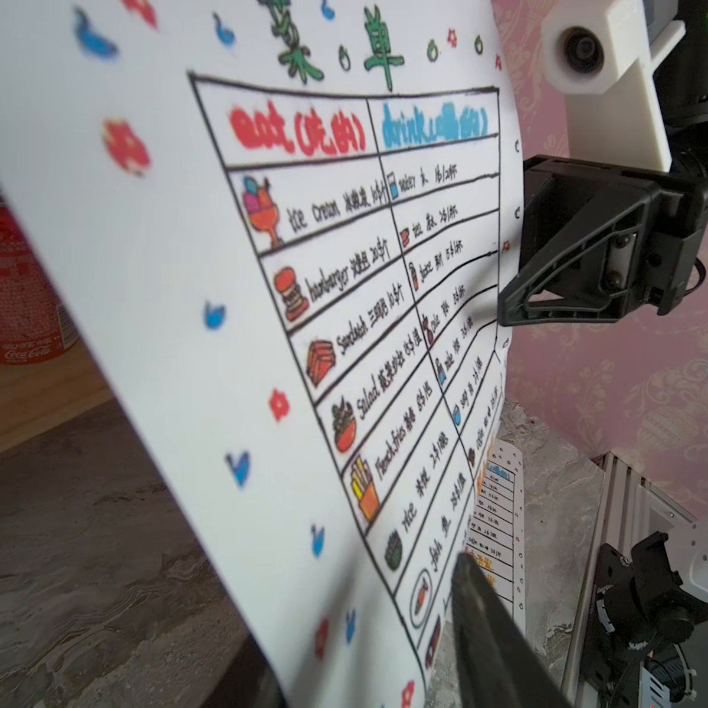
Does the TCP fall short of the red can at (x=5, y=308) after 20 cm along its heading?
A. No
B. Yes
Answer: A.
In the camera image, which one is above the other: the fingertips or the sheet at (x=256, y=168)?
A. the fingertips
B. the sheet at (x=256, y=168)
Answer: B.
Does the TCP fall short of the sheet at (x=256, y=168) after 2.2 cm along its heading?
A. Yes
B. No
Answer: B.
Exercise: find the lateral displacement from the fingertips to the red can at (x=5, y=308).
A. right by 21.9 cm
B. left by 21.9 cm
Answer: B.
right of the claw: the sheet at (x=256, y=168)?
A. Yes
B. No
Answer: B.
